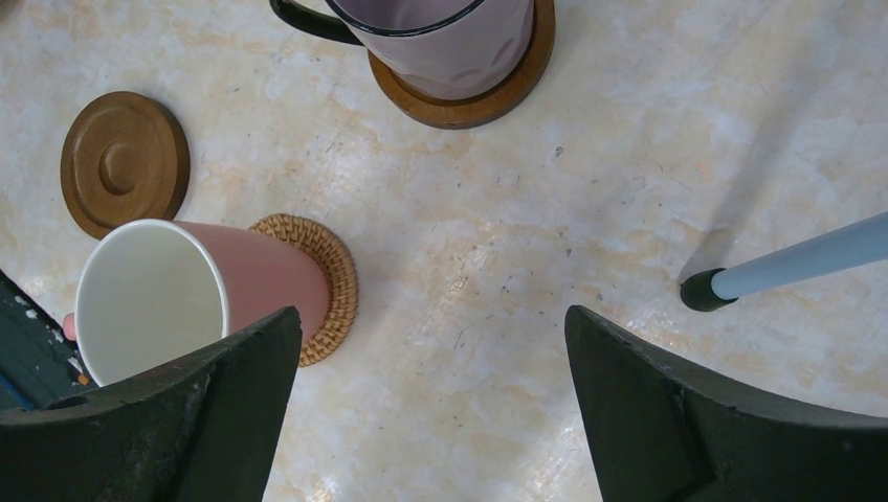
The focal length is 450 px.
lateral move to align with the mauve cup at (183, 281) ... left: 13.0 cm
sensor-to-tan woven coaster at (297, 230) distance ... 28.9 cm
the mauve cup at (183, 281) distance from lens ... 23.2 cm
